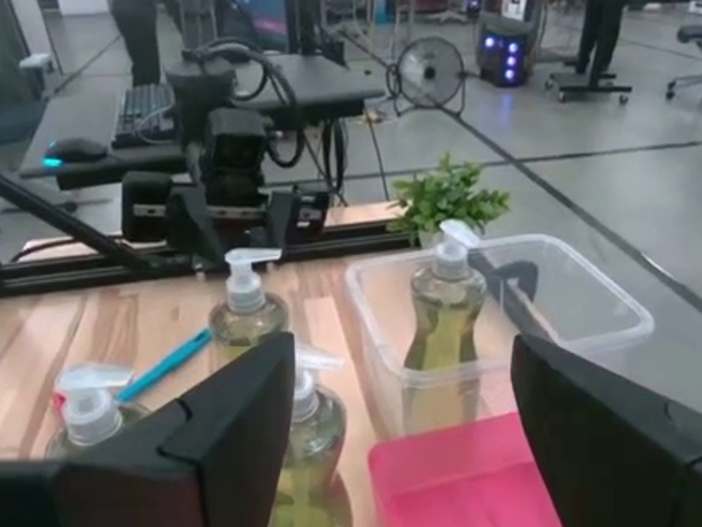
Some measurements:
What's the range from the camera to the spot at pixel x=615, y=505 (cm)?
7.1 cm
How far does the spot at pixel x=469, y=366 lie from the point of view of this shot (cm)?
42.5 cm
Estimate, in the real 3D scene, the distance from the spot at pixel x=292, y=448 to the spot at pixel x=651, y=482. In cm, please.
25.8 cm
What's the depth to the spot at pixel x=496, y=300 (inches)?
24.4 in
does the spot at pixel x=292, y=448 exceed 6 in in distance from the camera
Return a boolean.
true
